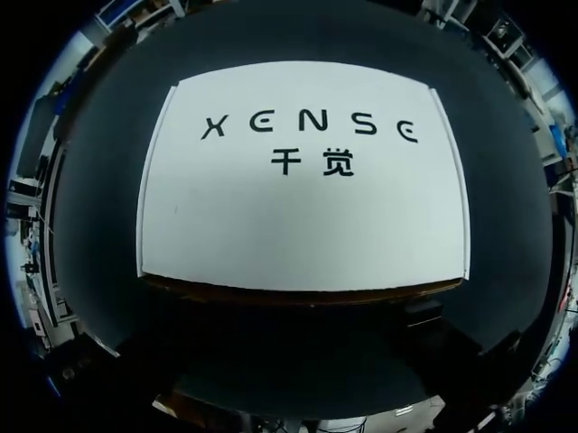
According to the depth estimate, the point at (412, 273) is 3 in from the camera.
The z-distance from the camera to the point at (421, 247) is 3 in.
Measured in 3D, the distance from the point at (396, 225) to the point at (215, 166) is 4 in.
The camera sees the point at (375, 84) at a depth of 4 in.
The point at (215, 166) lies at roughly 3 in from the camera.
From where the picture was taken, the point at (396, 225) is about 3 in away.
